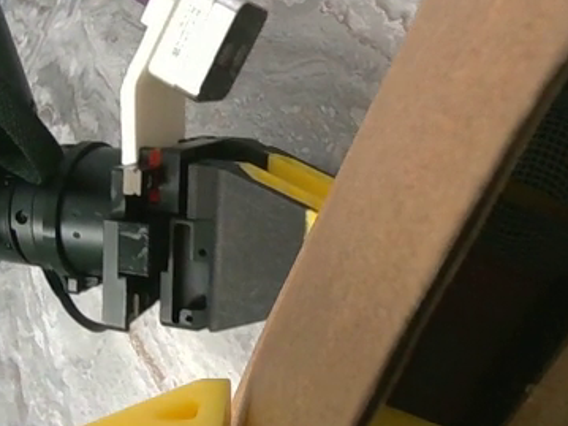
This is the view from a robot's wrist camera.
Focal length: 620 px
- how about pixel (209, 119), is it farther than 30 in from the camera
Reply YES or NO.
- NO
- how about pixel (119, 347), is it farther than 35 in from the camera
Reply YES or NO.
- NO
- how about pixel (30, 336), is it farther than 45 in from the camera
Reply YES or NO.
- NO
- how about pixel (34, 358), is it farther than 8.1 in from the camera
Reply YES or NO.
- YES
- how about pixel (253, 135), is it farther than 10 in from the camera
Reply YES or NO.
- YES
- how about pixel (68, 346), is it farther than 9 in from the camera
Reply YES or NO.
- YES
